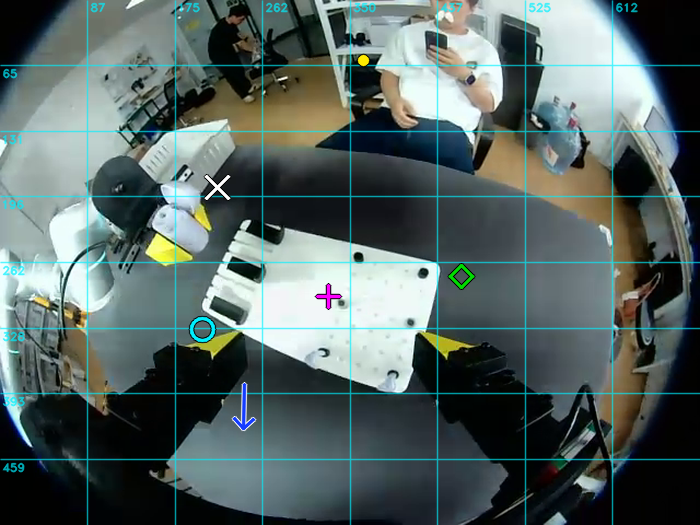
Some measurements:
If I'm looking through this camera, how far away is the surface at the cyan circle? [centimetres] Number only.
29.2

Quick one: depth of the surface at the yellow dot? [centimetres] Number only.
139.2

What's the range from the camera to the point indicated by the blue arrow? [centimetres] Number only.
22.1

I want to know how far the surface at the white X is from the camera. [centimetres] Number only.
42.4

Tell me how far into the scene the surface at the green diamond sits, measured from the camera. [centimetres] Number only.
25.7

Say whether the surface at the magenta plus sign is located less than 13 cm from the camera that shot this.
No.

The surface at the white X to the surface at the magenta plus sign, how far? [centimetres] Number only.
34.2

